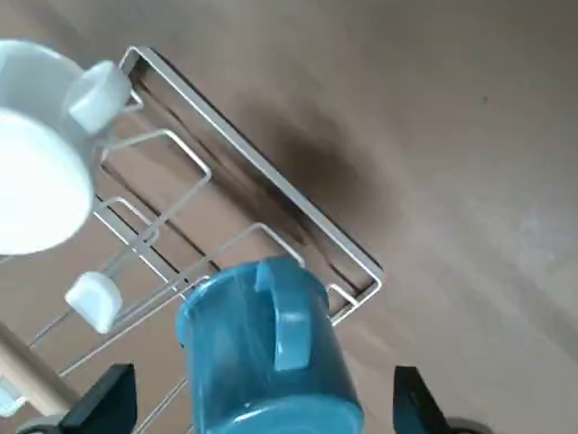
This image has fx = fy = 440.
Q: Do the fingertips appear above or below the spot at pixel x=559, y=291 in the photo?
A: In the photo, the fingertips are below the spot at pixel x=559, y=291.
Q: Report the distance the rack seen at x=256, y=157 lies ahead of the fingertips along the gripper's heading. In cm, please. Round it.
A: Looks like 16 cm.
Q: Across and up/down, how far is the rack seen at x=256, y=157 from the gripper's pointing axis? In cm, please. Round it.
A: It's 2 cm to the left and 8 cm up in the gripper's frame.
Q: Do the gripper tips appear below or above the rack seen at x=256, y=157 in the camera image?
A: The gripper tips appear below the rack seen at x=256, y=157 in the camera image.
